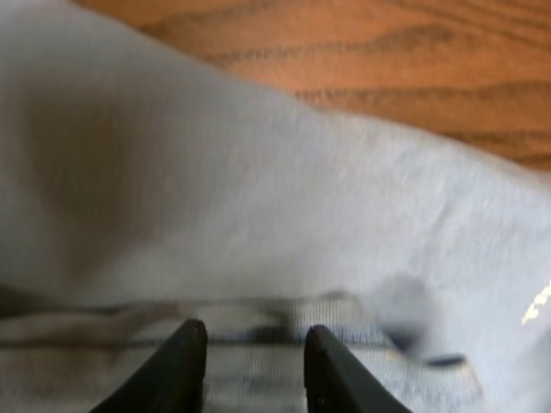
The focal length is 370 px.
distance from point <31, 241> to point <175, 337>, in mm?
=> 48 mm
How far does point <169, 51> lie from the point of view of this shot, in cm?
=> 9.5 cm
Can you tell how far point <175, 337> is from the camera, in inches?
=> 3.2 in
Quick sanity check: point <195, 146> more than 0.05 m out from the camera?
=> yes
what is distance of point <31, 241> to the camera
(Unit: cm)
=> 9.3 cm
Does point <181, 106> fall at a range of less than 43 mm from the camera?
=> no
